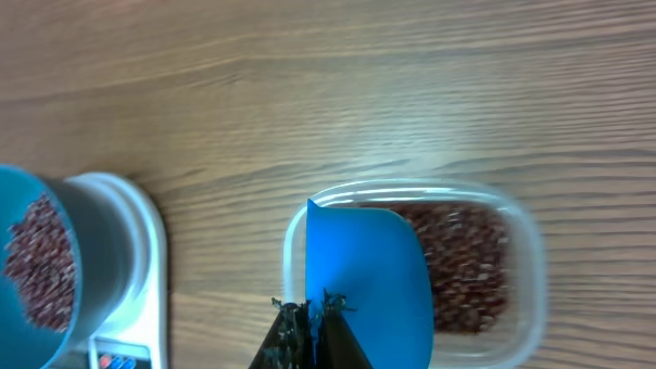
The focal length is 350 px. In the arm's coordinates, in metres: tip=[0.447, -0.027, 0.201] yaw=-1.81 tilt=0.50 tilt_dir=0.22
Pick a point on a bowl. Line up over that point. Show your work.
Bowl: at (488, 353)
Going straight down, the gripper lands at: (378, 239)
Error right in the image: about 0.071 m
Error up in the image: about -0.061 m
Image right, in the arm's axes = (cos(yaw), sin(yaw)) = (cos(-1.81), sin(-1.81)) = (-0.237, -0.972)
Image up, in the arm's axes = (-sin(yaw), cos(yaw)) = (0.972, -0.237)
Move = error right * image right + error up * image up = 0.071 * (-0.237, -0.972) + (-0.061) * (0.972, -0.237) = (-0.076, -0.055) m
Target = tip + move = (0.447, -0.027) + (-0.076, -0.055) = (0.371, -0.082) m
Length of the move = sqrt((-0.076)^2 + (-0.055)^2) = 0.094 m
Already lined up (within 0.02 m)? 0.094 >= 0.02, so no
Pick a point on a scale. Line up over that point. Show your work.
Scale: at (118, 361)
Going straight down, the gripper lands at: (378, 239)
Error right in the image: about -0.248 m
Error up in the image: about -0.126 m
Image right, in the arm's axes = (cos(yaw), sin(yaw)) = (cos(-1.81), sin(-1.81)) = (-0.237, -0.972)
Image up, in the arm's axes = (-sin(yaw), cos(yaw)) = (0.972, -0.237)
Move = error right * image right + error up * image up = -0.248 * (-0.237, -0.972) + (-0.126) * (0.972, -0.237) = (-0.064, 0.271) m
Target = tip + move = (0.447, -0.027) + (-0.064, 0.271) = (0.383, 0.244) m
Length of the move = sqrt((-0.064)^2 + 0.271^2) = 0.278 m
Already lined up (within 0.02 m)? 0.278 >= 0.02, so no
